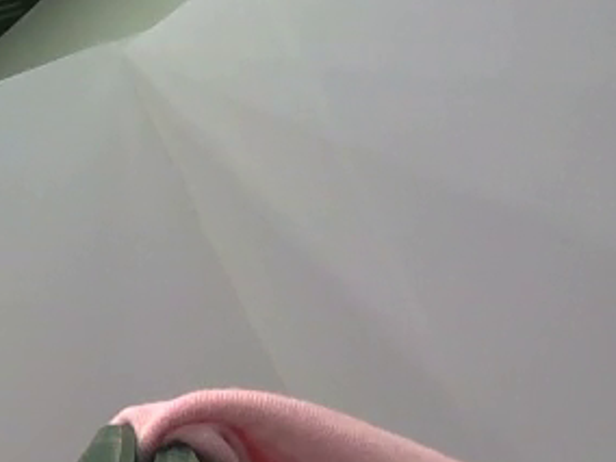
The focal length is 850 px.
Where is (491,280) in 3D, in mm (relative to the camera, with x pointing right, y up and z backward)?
(187, -55, -935)

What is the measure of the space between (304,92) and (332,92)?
3.5cm

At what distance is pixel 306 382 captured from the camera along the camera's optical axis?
1146 millimetres

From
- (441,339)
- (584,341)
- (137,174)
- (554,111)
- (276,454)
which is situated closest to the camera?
(276,454)

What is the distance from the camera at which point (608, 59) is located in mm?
789

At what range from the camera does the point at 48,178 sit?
97.1 centimetres

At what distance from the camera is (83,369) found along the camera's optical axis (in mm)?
933

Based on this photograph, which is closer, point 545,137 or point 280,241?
point 545,137

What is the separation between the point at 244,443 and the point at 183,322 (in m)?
0.94

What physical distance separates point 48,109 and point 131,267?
21.2 cm

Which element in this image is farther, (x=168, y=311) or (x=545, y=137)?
(x=168, y=311)

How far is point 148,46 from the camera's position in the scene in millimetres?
1064

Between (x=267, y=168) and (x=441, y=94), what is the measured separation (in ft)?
0.78

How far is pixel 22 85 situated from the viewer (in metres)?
0.98

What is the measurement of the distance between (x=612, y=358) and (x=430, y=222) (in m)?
0.23

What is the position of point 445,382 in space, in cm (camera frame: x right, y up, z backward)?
(15.9, -17.8, -102.3)

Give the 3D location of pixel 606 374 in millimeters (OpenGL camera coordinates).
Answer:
(297, -147, -908)

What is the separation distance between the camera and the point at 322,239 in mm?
1034

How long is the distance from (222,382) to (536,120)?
0.49 metres

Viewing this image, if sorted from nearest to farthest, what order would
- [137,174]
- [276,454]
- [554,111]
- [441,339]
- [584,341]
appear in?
[276,454]
[554,111]
[584,341]
[441,339]
[137,174]

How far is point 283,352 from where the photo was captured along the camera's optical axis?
1.15 metres

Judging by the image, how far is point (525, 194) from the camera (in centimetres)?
87.5

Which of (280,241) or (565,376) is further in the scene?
(280,241)
